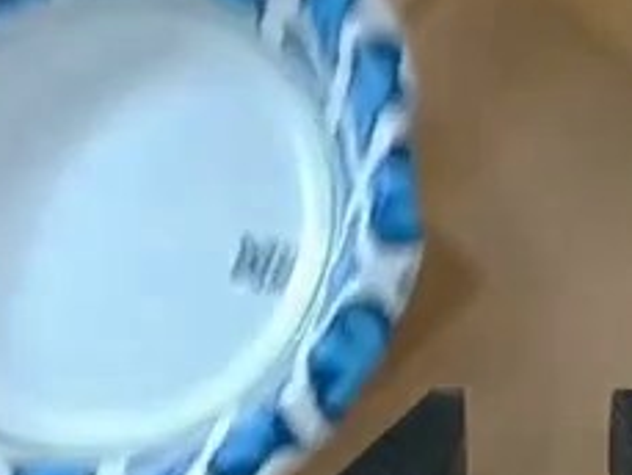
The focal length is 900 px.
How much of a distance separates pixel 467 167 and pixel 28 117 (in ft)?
0.408

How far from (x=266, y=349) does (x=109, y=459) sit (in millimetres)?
48

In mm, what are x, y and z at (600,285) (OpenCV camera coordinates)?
(75, 13, 226)

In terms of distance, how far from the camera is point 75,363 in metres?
0.255

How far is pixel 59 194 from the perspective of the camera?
10.56 inches

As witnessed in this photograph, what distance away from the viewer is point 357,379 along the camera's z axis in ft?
0.627

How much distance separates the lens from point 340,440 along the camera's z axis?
236mm

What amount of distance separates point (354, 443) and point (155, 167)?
0.097m

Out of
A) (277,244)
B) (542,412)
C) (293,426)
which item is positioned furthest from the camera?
(277,244)

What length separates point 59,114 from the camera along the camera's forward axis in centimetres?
26.9

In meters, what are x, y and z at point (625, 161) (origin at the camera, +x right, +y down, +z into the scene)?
(0.083, -0.021, 0.232)

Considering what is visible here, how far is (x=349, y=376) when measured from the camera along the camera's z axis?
0.627 feet

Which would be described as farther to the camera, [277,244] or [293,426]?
[277,244]

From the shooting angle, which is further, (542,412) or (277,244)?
(277,244)

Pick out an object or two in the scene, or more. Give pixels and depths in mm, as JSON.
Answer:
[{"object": "blue-and-white bowl", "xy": [64, 238], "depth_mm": 265}]

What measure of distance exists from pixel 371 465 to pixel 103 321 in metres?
0.186

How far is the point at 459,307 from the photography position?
0.772 feet

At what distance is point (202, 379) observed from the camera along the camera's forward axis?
0.805 feet
